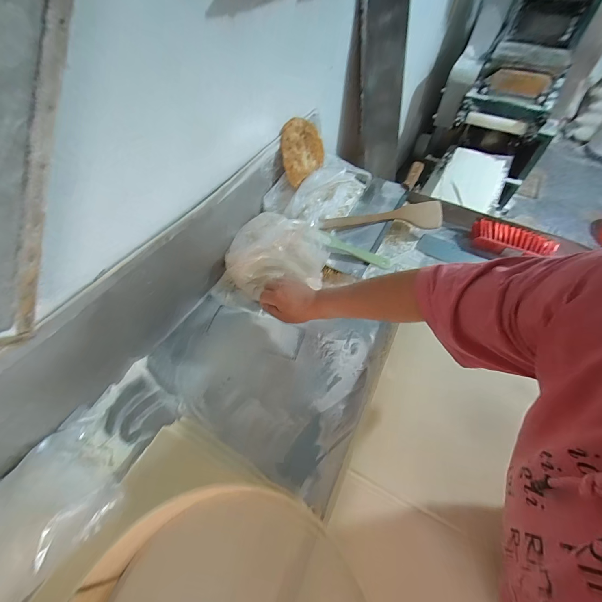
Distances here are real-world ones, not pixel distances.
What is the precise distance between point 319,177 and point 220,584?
737 millimetres

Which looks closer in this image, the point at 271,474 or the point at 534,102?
the point at 271,474

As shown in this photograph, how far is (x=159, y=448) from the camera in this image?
0.439m

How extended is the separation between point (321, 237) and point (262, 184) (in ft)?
0.626

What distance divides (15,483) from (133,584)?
0.777ft

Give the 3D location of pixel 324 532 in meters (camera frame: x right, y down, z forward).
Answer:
(0.031, 0.305, 0.369)

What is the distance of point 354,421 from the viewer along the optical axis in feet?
1.580

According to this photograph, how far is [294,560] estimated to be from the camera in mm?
350

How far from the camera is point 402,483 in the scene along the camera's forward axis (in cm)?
39.9

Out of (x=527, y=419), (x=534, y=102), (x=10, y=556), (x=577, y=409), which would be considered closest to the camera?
(x=577, y=409)

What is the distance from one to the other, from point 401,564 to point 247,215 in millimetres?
672

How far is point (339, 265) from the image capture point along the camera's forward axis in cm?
62.7

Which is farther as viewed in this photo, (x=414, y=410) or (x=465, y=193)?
(x=465, y=193)

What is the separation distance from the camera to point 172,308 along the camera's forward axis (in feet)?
1.965

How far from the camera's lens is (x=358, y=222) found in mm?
676

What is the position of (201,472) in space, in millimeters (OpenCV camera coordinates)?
(-152, 262, 427)

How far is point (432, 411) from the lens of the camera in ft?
1.473

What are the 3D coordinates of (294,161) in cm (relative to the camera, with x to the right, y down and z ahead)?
(-1.6, -33.4, 67.2)

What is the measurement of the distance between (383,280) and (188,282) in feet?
1.330

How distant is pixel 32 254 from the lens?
28.1 centimetres

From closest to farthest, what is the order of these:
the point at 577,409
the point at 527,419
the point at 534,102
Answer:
the point at 577,409, the point at 527,419, the point at 534,102

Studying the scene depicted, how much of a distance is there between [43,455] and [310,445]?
40.5cm

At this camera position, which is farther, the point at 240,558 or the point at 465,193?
the point at 465,193
